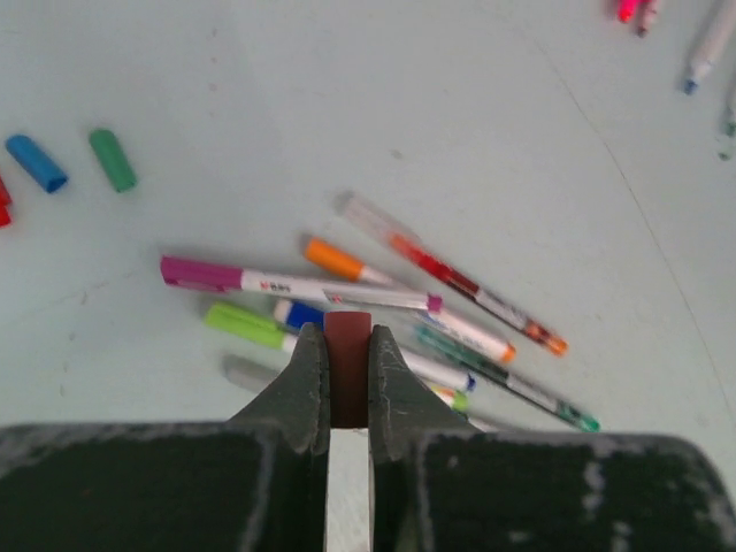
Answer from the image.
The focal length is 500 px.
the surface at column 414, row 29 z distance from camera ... 28.1 cm
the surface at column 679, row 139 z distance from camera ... 29.7 cm
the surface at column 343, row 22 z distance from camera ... 27.6 cm
